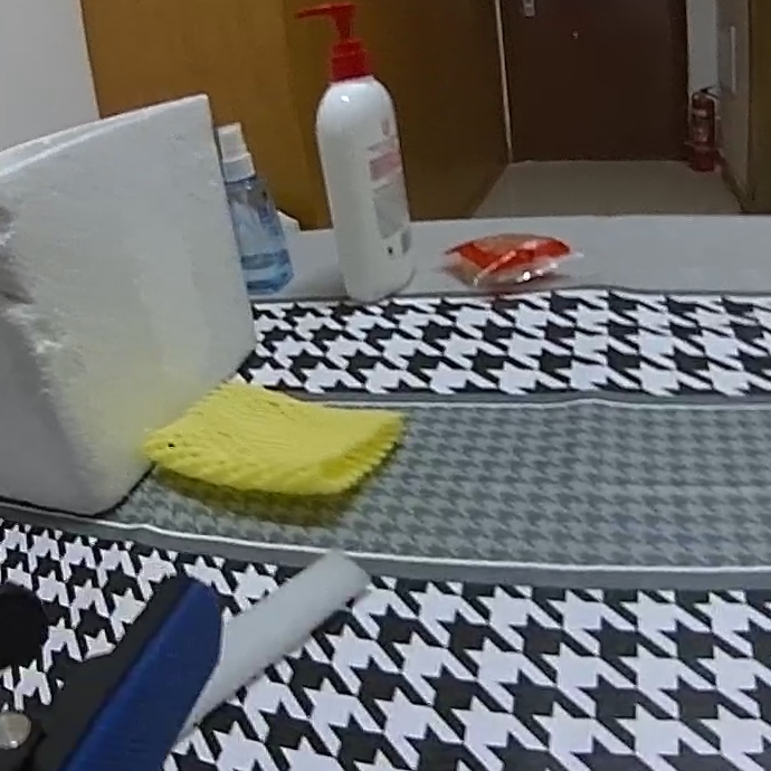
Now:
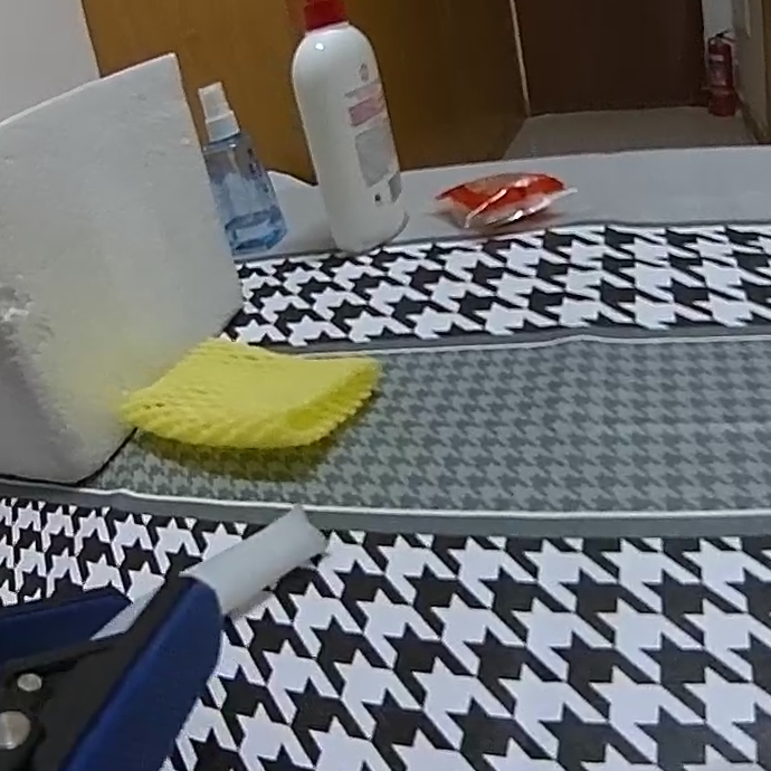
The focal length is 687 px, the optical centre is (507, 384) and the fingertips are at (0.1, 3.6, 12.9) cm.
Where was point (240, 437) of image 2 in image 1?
[271, 482]
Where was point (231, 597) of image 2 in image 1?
[270, 637]
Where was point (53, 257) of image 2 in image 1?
[90, 293]
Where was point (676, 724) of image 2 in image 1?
[694, 754]
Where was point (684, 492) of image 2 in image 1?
[692, 549]
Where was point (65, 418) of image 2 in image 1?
[93, 453]
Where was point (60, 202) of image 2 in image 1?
[98, 238]
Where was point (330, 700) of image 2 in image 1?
[373, 734]
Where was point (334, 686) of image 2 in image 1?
[376, 721]
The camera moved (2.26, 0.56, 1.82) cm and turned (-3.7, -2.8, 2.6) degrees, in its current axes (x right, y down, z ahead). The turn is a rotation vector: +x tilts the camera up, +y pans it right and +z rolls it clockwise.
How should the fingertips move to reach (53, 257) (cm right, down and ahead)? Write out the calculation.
Same point in image 1: (90, 293)
Lens distortion: too large to triangulate
Estimated depth ≈ 23.6 cm
Right of the camera ≈ -18.9 cm
Down from the camera ≈ -5.3 cm
From the fingertips = (right, down, depth) - fingertips = (-18.9, -5.3, 23.6) - (0.1, 3.6, 12.9) = (-19.0, -8.9, 10.7) cm
Is that point where the fingertips would close? no
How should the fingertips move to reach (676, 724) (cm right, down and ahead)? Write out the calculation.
Same point in image 1: (694, 754)
Lens distortion: too large to triangulate
Estimated depth ≈ 14.8 cm
Right of the camera ≈ 4.1 cm
Down from the camera ≈ 8.2 cm
From the fingertips = (right, down, depth) - fingertips = (4.1, 8.2, 14.8) - (0.1, 3.6, 12.9) = (4.0, 4.6, 1.9) cm
Is that point where the fingertips would close? no
